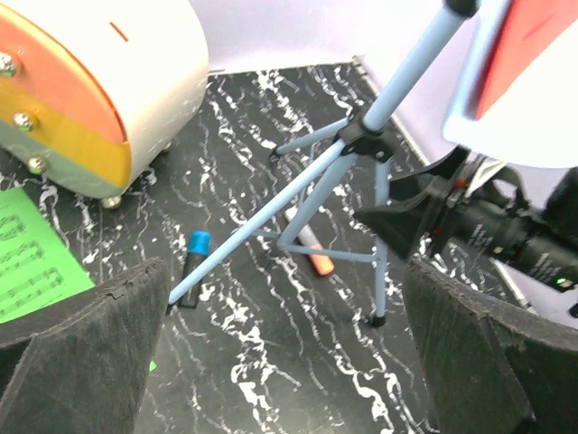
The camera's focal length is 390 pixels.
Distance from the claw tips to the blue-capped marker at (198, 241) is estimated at 407 mm.
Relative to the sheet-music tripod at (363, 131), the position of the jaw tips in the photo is lower.
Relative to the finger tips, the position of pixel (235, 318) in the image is lower.
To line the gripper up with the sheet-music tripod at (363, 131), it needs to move 68 mm right.
